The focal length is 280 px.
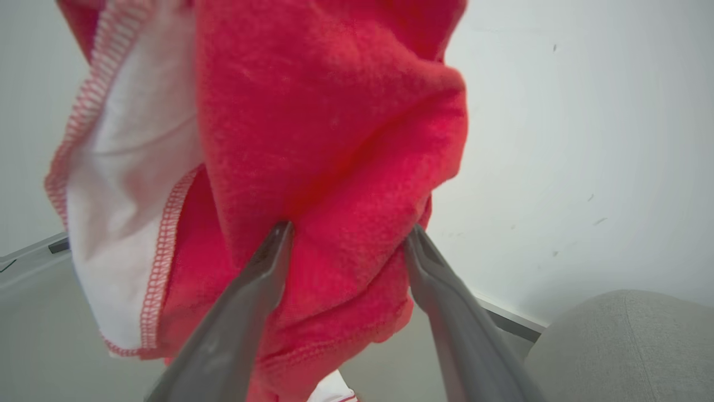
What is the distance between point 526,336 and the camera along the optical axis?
617 millimetres

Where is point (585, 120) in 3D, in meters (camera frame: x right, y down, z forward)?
(0.367, -0.161, 0.422)

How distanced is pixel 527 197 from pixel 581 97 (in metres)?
0.18

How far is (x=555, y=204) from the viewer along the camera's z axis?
493 mm

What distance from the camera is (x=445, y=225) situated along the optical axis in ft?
2.08

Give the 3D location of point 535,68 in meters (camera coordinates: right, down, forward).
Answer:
(0.290, -0.247, 0.430)

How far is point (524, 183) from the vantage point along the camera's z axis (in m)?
0.51

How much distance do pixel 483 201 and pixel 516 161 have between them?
9.9 centimetres

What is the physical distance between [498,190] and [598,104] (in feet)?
0.66

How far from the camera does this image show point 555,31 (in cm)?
39.7

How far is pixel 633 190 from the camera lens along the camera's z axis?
421 millimetres

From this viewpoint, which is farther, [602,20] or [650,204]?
[650,204]

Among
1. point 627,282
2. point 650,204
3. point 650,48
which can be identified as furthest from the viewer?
point 627,282

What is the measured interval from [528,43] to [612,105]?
0.16m

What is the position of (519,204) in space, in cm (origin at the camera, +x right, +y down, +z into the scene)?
(31.9, -3.4, 52.7)

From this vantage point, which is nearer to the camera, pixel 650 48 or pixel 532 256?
pixel 650 48

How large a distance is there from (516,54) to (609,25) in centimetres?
12.2

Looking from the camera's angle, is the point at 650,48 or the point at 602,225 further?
the point at 602,225

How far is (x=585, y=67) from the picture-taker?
1.297 ft

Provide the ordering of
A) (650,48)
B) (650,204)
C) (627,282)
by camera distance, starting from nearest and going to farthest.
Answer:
(650,48)
(650,204)
(627,282)

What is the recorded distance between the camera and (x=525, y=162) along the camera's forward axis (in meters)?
0.49

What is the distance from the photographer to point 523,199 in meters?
0.52

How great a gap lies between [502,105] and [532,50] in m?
0.09
